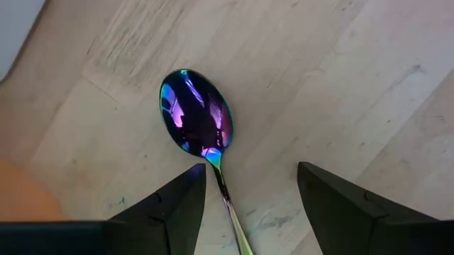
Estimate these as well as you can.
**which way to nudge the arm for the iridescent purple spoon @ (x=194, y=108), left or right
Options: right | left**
left

